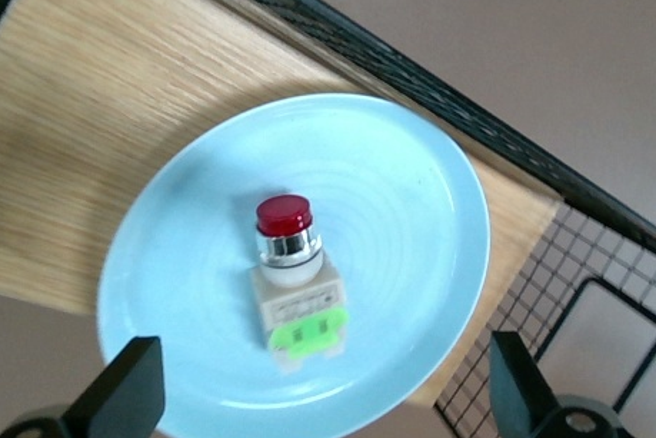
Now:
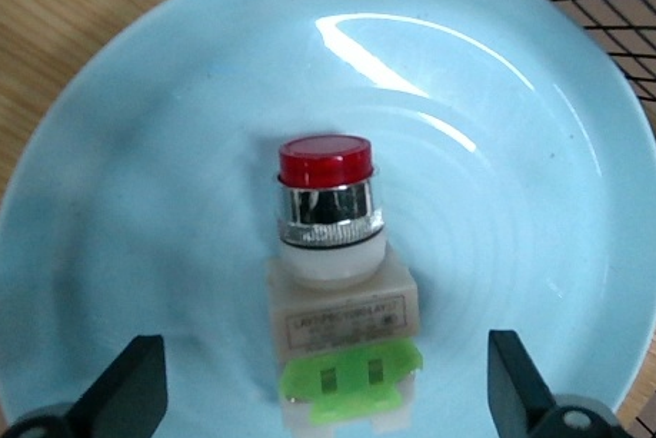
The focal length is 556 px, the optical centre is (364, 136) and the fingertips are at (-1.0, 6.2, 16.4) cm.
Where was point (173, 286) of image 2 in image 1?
[195, 291]
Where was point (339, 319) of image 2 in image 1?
[300, 302]
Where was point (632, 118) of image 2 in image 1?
[463, 161]
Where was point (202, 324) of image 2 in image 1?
[214, 311]
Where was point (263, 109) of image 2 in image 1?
[241, 183]
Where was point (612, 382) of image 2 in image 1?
[463, 308]
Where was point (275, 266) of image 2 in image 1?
[259, 277]
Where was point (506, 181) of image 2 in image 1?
[392, 201]
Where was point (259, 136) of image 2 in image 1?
[239, 198]
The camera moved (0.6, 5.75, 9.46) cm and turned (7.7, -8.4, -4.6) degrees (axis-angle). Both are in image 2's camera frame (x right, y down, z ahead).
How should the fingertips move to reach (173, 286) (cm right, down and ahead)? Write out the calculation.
Same point in image 1: (195, 291)
Lens distortion: small
Without the rotation = (195, 291) rotated by (-7.7, 8.4, 4.6) degrees = (260, 357)
Disparity in x = 260 - 173 = 87 px
Pixels from centre = 260 - 364 = -104 px
Depth = (focal length × move right - pixels from centre × move ahead) / disparity = (556 × 0.6 - (-104) × 9.46) / 87 = (333.6 - (-983.84)) / 87 = 1317.44 / 87 = 15.1 cm
Right of the camera = (x - centre x) × depth / focal length = (173 - 364) × 15.1 / 556 = -5.2 cm
Down from the camera = (y - centre y) × depth / focal length = (286 - 136) × 15.1 / 556 = 4.1 cm
Offset = (right, down, depth) - fingertips = (-5.2, 4.1, 15.1) - (-1.0, 6.2, 16.4) = (-4.2, -2.1, -1.3) cm
If I closed now, would that point be between the fingertips? no
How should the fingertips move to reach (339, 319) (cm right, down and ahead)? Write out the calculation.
Same point in image 1: (300, 302)
Lens distortion: small
Without the rotation = (300, 302) rotated by (-7.7, 8.4, 4.6) degrees = (364, 383)
Disparity in y = 383 - 319 = 64 px
Pixels from centre = 383 - 136 = 247 px
Depth = (focal length × move down - pixels from centre × move ahead) / disparity = (556 × 5.75 - 247 × 9.46) / 64 = (3197 - 2336.62) / 64 = 860.38 / 64 = 13.4 cm
Right of the camera = (x - centre x) × depth / focal length = (339 - 364) × 13.4 / 556 = -0.6 cm
Down from the camera = (y - centre y) × depth / focal length = (319 - 136) × 13.4 / 556 = 4.4 cm
Offset = (right, down, depth) - fingertips = (-0.6, 4.4, 13.4) - (-1.0, 6.2, 16.4) = (0.4, -1.8, -3.0) cm
If I closed now, would that point be between the fingertips? no
